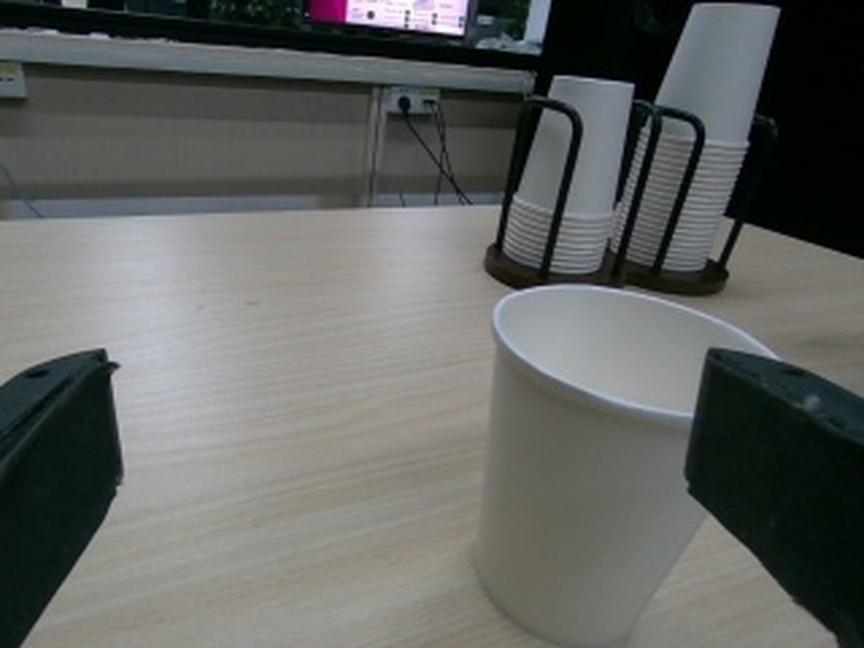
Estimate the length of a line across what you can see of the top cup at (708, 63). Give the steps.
Actual size ≈ 6.2 cm
Edge pixels: (673, 54), (762, 78)
Size in pixels = √((762 - 673)² + (78 - 54)²) = 92 px
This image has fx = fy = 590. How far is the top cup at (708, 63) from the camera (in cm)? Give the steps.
Depth = focal length × actual size / size in pixels = 590 × 6.2 / 92 = 39.8 cm
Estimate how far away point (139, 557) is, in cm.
18.4
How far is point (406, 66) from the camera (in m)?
1.720
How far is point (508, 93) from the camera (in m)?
1.897
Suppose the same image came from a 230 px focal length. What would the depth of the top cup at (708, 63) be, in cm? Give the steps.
Depth = focal length × actual size / size in pixels = 230 × 6.2 / 92 = 15.5 cm
